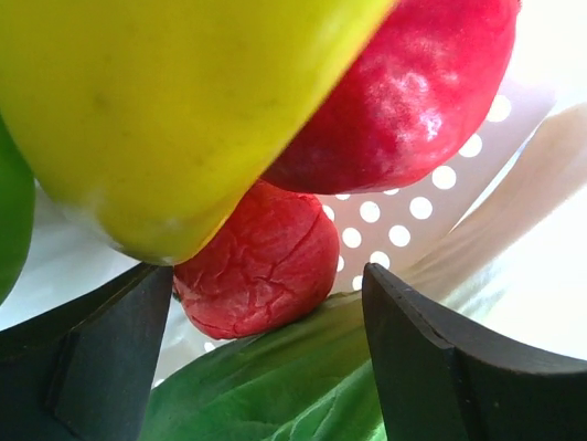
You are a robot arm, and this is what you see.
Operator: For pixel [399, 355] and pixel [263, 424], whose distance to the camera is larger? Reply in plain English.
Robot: Pixel [263, 424] is the farther one.
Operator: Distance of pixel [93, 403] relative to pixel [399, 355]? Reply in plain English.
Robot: They're about 6.7 centimetres apart.
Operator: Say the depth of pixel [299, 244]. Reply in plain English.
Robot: Roughly 13.7 centimetres.
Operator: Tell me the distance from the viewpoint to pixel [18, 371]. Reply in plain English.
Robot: It's roughly 6.2 centimetres from the lens.
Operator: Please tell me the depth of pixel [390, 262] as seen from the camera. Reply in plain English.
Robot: I'd estimate 15.6 centimetres.
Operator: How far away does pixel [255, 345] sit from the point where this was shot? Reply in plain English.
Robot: Roughly 15.2 centimetres.
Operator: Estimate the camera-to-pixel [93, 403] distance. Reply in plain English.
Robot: It's 8.7 centimetres away.
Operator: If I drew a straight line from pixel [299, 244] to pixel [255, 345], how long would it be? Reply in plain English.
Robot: 4.2 centimetres or so.
